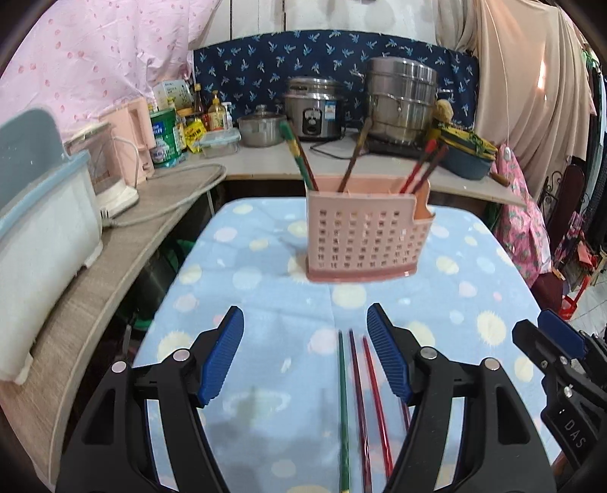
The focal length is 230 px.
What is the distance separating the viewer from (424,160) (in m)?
0.26

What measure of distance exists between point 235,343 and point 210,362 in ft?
0.10

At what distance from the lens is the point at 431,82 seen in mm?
563

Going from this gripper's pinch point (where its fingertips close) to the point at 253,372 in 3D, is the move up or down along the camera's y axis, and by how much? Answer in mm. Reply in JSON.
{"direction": "down", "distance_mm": 114}

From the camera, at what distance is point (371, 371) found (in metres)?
0.24

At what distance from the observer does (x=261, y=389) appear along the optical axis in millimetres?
224

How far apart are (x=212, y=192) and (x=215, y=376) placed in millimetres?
687

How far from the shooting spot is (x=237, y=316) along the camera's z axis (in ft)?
0.36

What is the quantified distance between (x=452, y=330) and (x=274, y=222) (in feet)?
1.27

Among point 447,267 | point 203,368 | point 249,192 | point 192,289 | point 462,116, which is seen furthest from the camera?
point 462,116

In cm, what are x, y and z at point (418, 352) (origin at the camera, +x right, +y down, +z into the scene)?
(4.3, 4.0, 7.3)

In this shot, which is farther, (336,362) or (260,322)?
(260,322)

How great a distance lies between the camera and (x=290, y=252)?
0.41 metres

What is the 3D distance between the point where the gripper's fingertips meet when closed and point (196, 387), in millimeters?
79

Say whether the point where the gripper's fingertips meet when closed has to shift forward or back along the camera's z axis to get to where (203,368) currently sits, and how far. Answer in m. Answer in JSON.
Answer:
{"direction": "back", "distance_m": 0.062}

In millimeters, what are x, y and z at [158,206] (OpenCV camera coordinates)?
(-313, -85, 425)

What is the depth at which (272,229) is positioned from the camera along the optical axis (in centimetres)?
46.2

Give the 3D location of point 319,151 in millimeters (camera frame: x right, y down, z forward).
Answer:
(51, -307, 718)

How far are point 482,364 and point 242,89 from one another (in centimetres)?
128.5

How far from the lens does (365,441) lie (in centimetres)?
17.1

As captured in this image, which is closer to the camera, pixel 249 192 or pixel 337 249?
pixel 337 249

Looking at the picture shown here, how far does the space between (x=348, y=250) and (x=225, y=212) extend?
329 mm

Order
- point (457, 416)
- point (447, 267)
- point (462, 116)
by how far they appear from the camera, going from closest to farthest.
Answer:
point (457, 416), point (447, 267), point (462, 116)

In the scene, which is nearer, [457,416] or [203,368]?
[203,368]

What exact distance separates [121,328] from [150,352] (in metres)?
0.32

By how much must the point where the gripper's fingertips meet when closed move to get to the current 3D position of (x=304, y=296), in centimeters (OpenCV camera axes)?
(0.0, 3.8, 20.1)

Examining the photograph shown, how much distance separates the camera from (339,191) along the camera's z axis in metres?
0.32
